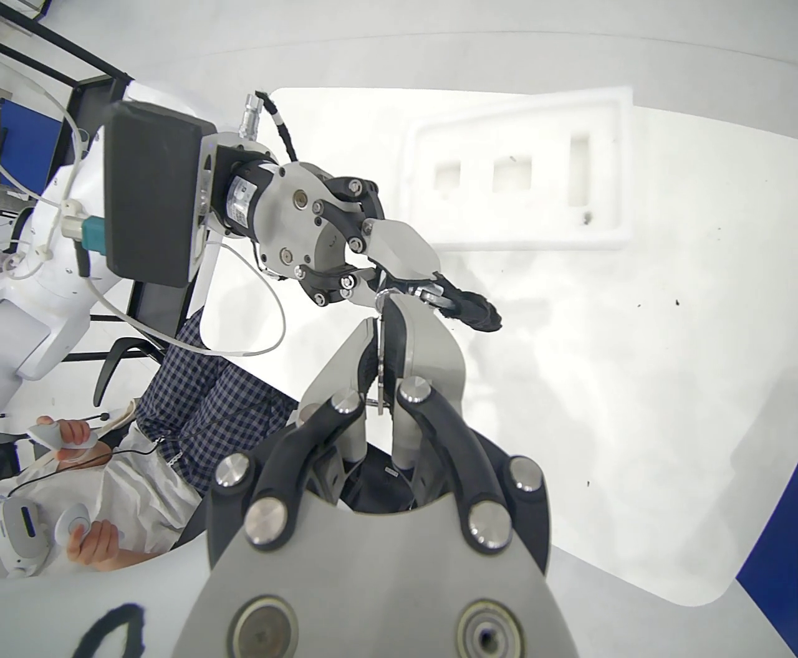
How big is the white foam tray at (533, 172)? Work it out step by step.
Actual size ≈ 31.3 cm
Opposite edges: (400, 170), (631, 168)
Apparent size = √((631 − 400)² + (170 − 168)²) = 231 px
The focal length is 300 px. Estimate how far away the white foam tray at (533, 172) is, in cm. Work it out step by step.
Distance = focal length × actual size ÷ apparent size = 300 × 31.3 ÷ 231 = 40.6 cm
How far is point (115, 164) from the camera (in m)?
0.100
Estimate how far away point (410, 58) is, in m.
1.139
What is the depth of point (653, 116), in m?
0.360
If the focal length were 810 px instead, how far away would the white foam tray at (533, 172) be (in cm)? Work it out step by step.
Distance = focal length × actual size ÷ apparent size = 810 × 31.3 ÷ 231 = 109.8 cm
